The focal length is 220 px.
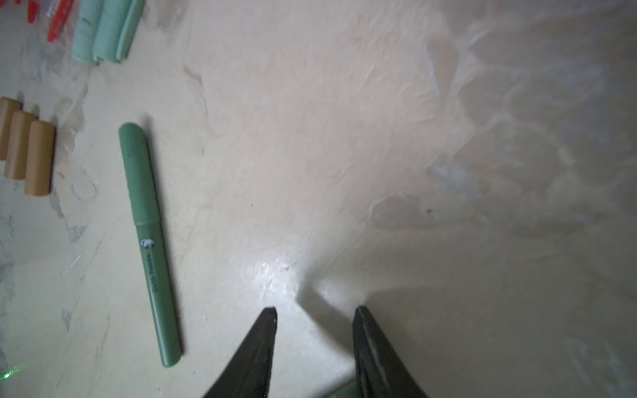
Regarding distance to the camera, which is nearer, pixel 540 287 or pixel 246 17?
pixel 540 287

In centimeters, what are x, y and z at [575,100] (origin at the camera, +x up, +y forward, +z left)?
(2.8, 7.1, -8.3)

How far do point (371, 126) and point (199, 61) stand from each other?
0.105 metres

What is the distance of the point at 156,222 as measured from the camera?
5.36 inches

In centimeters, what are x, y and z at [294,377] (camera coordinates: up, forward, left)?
(-8.4, 11.0, 1.0)

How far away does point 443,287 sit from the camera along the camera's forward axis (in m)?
0.086

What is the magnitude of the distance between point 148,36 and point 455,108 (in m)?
0.180

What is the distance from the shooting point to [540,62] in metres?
0.074

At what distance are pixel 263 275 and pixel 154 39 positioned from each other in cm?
15.2

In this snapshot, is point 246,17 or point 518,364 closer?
point 518,364

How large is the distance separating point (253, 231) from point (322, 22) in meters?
0.098

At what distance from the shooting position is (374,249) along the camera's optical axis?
0.312 ft

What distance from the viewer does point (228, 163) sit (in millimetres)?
121

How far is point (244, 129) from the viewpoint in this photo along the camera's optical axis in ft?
0.385

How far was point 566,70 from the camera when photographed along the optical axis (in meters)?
0.072

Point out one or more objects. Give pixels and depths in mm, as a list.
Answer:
- green pen (149, 241): 133 mm

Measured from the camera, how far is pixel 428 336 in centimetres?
8.8
